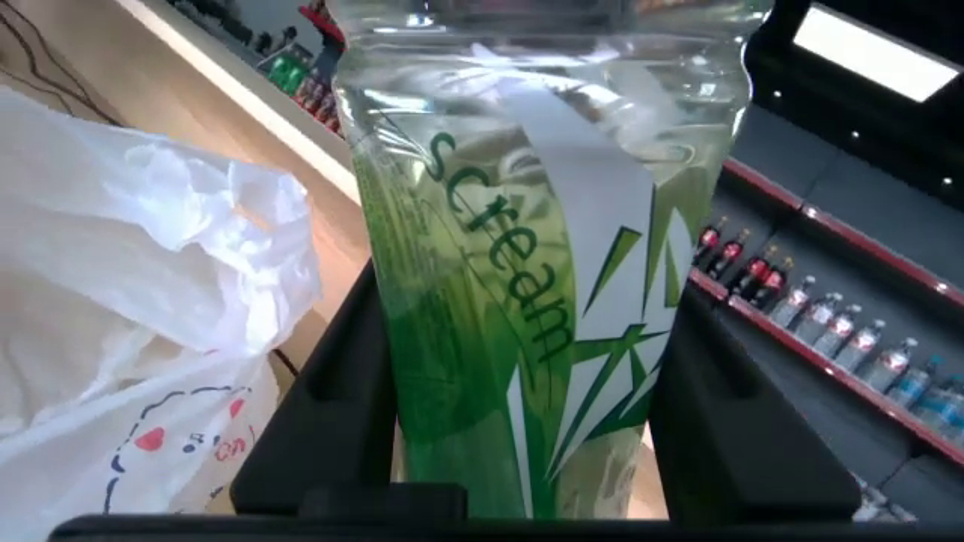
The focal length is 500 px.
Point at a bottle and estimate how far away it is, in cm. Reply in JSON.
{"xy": [838, 331], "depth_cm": 168.1}
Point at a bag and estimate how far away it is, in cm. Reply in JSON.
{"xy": [158, 262], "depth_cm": 30.2}
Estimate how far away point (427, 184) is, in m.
0.070
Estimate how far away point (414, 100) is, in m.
0.067
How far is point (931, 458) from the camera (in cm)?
154.9
